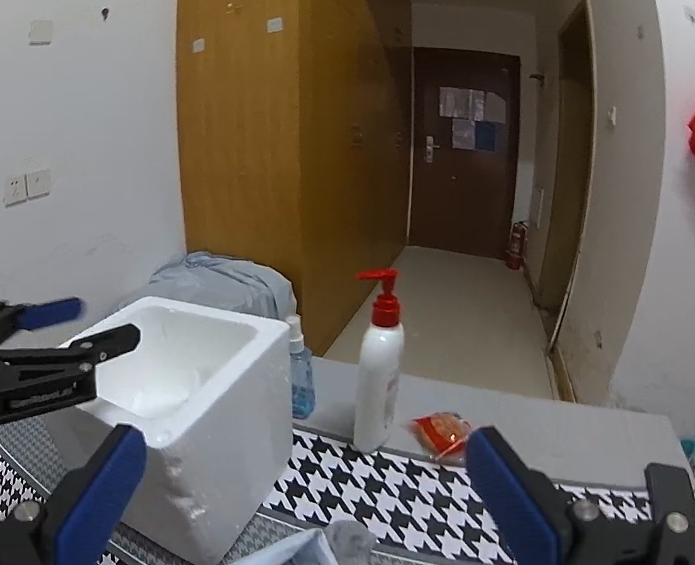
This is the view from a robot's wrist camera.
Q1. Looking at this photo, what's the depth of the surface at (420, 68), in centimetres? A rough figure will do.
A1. 331

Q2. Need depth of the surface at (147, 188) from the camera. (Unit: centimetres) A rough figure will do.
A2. 138

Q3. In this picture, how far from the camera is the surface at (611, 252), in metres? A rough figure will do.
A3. 1.33

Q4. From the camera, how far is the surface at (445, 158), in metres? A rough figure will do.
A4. 3.55

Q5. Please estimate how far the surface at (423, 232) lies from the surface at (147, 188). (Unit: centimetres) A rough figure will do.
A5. 294

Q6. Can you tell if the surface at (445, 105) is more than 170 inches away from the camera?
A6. No

